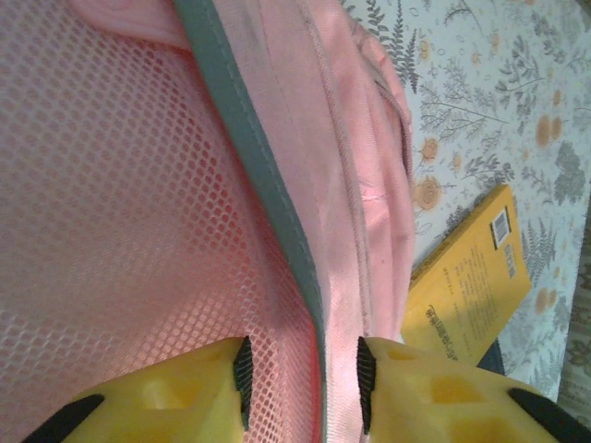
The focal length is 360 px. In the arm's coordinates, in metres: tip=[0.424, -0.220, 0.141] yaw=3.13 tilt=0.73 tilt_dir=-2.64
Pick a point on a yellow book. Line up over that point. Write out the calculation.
Yellow book: pixel (471, 285)
Spot straight below the gripper: (247, 319)
Error right in the image: about 0.289 m
Error up in the image: about -0.061 m (measured in the arm's xy plane; from this camera angle, the point appears above the landing spot)
Image right, in the arm's axes = (cos(yaw), sin(yaw)) = (cos(3.13), sin(3.13)) = (-1.000, 0.012)
Image up, in the arm's axes = (-sin(yaw), cos(yaw)) = (-0.012, -1.000)
Move = error right * image right + error up * image up = 0.289 * (-1.000, 0.012) + (-0.061) * (-0.012, -1.000) = (-0.288, 0.064) m
Target = tip + move = (0.424, -0.220) + (-0.288, 0.064) = (0.136, -0.156) m
Length of the move = sqrt((-0.288)^2 + 0.064^2) = 0.295 m
Already lined up (within 0.02 m)? 0.295 >= 0.02, so no
